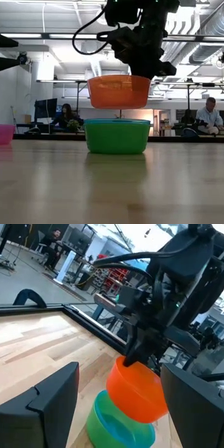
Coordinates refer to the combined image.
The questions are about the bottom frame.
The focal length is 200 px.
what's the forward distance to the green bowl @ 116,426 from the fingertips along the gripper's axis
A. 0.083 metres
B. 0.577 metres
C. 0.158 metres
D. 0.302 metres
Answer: C. 0.158 metres
